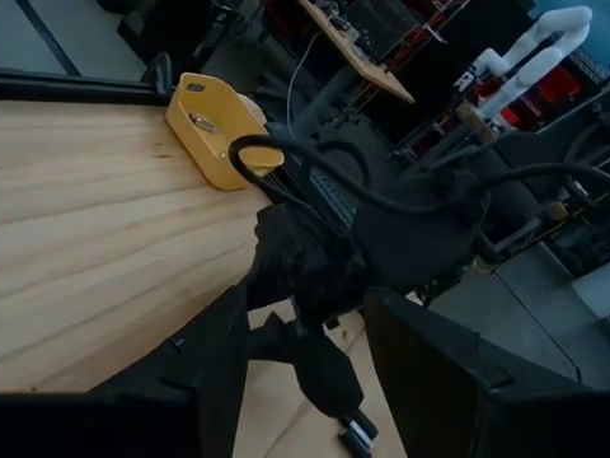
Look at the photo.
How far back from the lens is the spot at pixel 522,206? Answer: 0.30 m
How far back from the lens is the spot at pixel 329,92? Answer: 2.68 m
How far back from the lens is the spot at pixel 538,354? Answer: 3.37 m
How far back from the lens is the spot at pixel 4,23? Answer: 1.67 m
